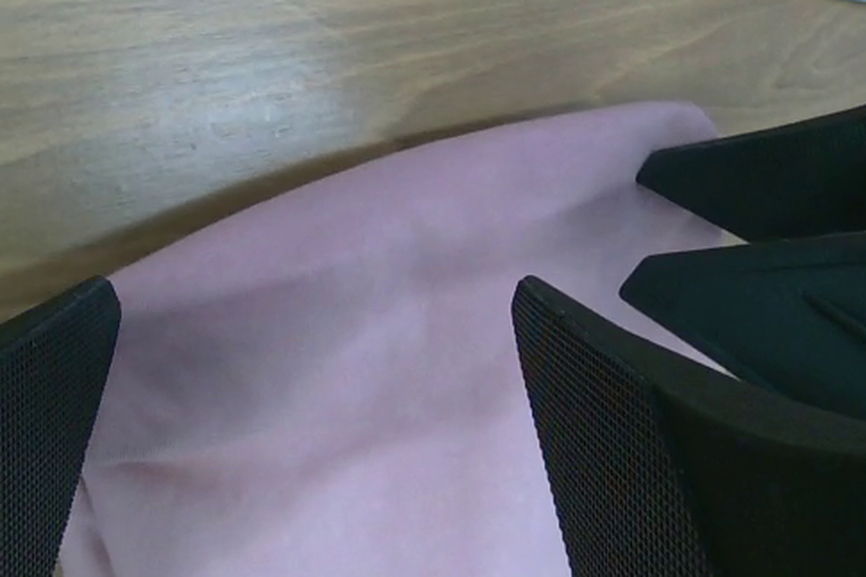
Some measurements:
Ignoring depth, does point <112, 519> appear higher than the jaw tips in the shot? No
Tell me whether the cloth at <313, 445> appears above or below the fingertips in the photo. Below
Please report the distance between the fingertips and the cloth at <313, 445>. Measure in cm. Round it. Roughly 7 cm
